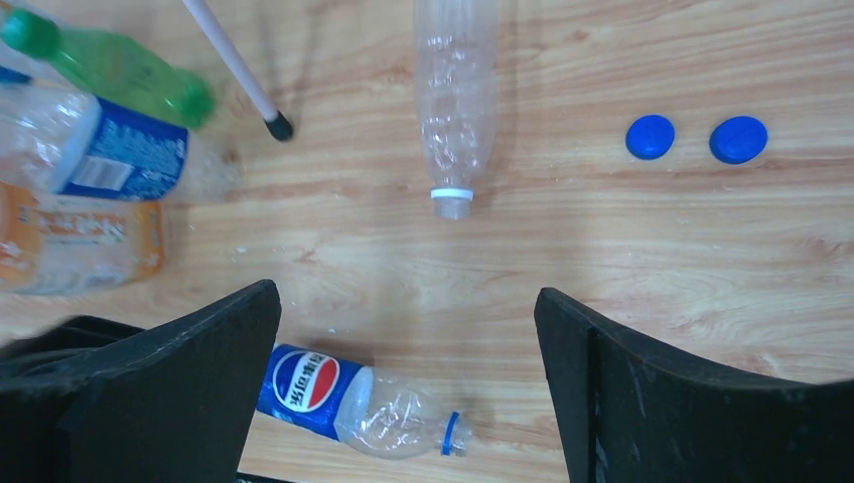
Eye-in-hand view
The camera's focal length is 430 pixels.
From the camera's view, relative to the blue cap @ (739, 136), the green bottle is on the left.
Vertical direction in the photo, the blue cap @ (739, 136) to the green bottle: up.
